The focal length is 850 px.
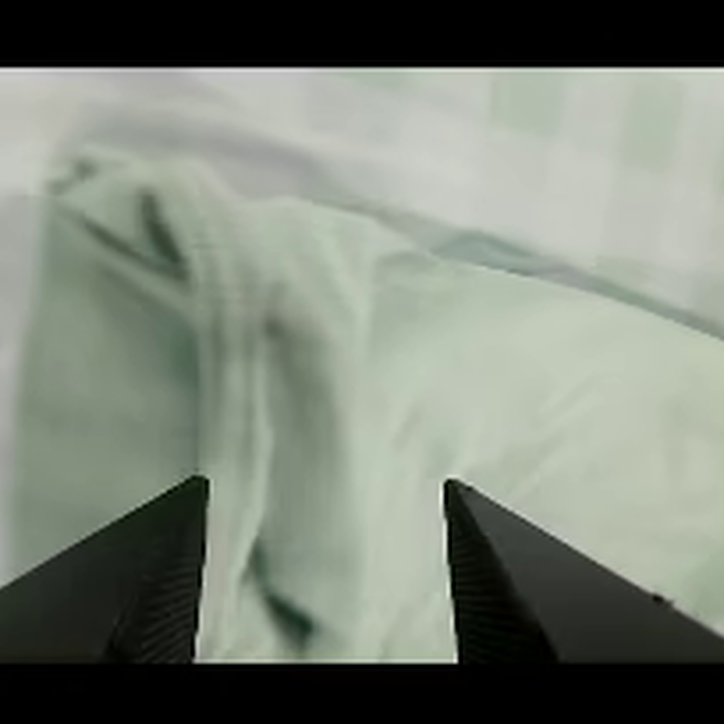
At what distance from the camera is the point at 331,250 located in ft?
0.963

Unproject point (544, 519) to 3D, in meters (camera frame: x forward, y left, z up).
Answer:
(0.398, -0.085, -0.074)

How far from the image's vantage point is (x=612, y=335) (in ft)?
1.296

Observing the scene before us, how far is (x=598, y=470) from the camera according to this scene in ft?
1.357

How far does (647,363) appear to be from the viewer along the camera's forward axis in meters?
0.416

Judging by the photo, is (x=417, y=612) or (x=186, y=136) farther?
(x=417, y=612)

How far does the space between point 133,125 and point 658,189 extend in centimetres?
24.8

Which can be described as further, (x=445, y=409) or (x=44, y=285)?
(x=445, y=409)

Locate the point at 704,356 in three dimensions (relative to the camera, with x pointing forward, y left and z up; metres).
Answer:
(0.444, -0.176, 0.003)

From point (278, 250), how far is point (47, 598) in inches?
8.38

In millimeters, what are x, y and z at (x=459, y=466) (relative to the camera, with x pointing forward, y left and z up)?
(357, -41, -44)

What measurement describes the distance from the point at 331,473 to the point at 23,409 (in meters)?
0.117

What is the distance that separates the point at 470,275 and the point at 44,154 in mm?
166

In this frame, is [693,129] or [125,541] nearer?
[125,541]

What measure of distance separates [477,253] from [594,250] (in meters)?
0.070

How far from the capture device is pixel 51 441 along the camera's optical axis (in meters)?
0.252

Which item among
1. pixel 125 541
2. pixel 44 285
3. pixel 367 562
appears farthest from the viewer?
pixel 367 562

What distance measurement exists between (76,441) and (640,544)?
31.1cm

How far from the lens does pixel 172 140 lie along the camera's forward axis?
25.1cm

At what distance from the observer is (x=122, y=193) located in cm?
24.6

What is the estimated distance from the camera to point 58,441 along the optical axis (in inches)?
9.97

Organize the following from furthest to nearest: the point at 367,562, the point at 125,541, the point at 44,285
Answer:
1. the point at 367,562
2. the point at 44,285
3. the point at 125,541

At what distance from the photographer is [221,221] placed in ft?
0.875
